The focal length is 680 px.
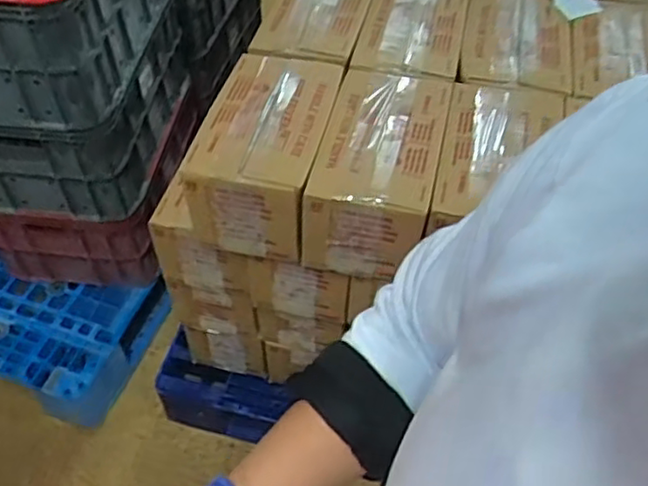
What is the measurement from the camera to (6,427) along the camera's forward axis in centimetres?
144.5

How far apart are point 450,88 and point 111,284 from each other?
829mm

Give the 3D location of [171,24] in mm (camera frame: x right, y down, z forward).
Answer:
(-329, -470, 1463)

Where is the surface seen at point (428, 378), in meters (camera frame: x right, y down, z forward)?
(0.066, 0.085, 0.430)

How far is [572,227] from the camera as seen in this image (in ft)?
0.788

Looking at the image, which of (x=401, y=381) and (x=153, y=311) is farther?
(x=153, y=311)

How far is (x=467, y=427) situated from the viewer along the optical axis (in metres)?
0.264

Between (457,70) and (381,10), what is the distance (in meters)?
0.188

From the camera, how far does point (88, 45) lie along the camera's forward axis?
1056 millimetres

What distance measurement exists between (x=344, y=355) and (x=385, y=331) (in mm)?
31

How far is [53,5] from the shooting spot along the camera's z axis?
3.129 ft

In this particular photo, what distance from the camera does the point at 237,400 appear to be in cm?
137.8

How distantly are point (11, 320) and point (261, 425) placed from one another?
1.875 feet

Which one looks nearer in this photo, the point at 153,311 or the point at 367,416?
the point at 367,416

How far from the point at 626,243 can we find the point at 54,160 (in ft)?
3.724

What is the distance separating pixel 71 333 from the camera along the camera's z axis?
142.8 cm

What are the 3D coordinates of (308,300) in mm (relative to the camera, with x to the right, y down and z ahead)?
(-25, 92, 1091)

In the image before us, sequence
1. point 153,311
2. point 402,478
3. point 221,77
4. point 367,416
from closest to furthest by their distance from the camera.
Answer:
point 402,478
point 367,416
point 153,311
point 221,77

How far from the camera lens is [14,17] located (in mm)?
962

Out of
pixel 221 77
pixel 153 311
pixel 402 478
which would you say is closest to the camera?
pixel 402 478

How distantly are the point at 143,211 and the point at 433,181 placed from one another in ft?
2.285

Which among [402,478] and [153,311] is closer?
[402,478]

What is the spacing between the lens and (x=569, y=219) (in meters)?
0.244
